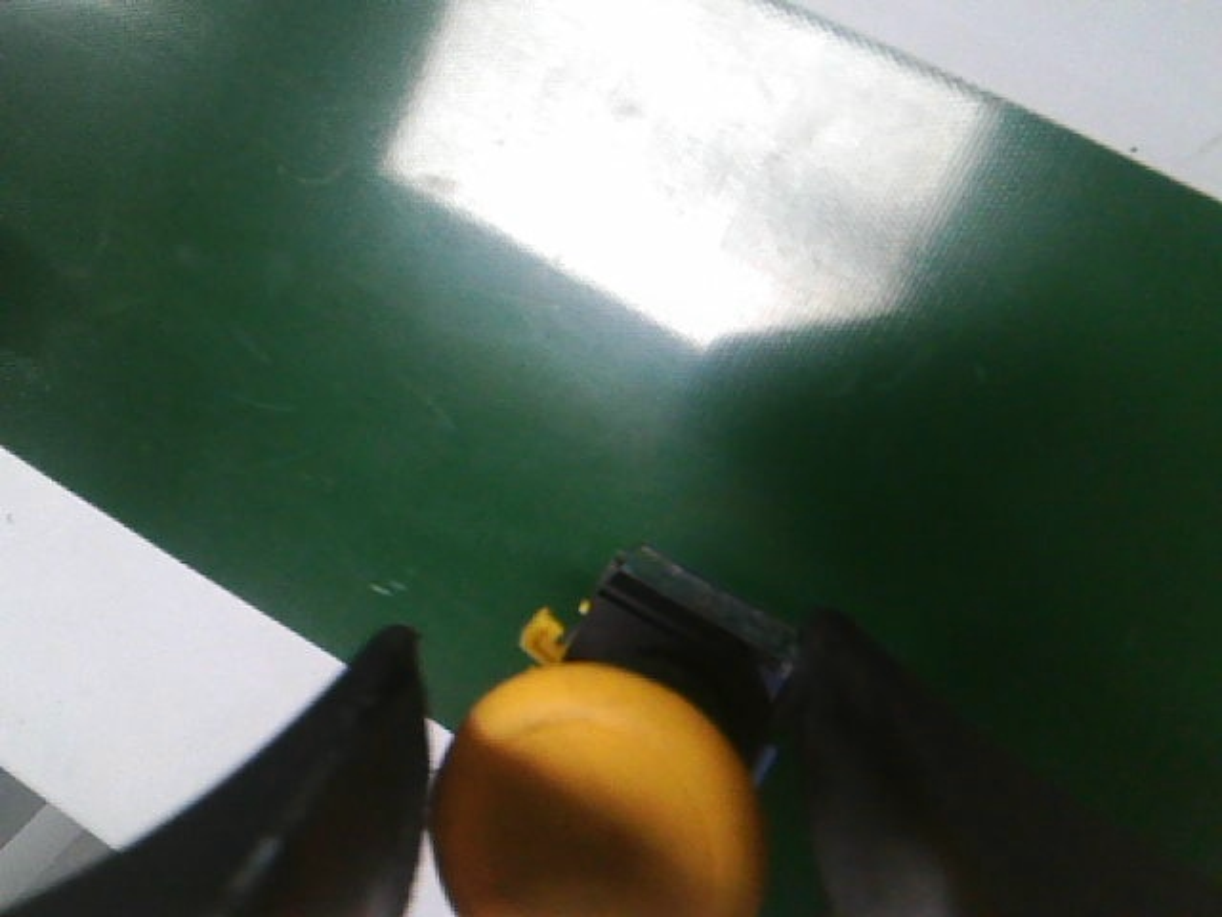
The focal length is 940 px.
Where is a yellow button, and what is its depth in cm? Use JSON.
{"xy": [592, 797], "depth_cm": 9.9}
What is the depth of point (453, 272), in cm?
17.7
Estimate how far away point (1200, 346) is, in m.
0.150
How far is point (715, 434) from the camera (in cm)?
16.8
